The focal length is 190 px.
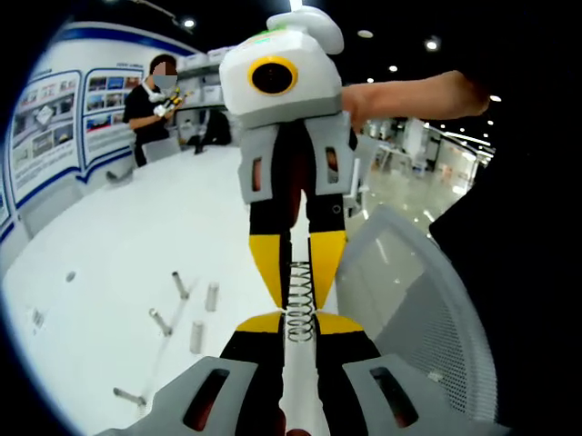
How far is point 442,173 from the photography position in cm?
424.3

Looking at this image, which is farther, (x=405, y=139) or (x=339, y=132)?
(x=405, y=139)

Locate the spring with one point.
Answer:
(300, 304)

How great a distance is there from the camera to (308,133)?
0.395 ft

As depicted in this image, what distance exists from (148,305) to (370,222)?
0.435 meters

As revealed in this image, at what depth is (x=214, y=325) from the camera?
0.238m

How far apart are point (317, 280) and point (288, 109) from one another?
10.4 centimetres

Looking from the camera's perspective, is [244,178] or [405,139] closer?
[244,178]

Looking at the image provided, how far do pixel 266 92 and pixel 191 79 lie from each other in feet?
10.797

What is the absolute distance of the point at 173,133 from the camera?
2.036 meters

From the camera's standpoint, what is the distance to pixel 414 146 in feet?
15.020

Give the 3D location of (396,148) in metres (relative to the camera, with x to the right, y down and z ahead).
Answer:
(2.935, -2.124, 4.700)

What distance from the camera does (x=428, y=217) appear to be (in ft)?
9.373

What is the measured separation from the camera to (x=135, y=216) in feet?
1.483

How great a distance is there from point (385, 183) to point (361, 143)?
10.460 feet

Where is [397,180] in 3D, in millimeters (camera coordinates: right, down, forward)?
(2542, -1039, 4202)

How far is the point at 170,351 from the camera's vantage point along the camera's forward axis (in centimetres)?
18.0

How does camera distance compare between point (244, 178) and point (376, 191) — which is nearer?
point (244, 178)
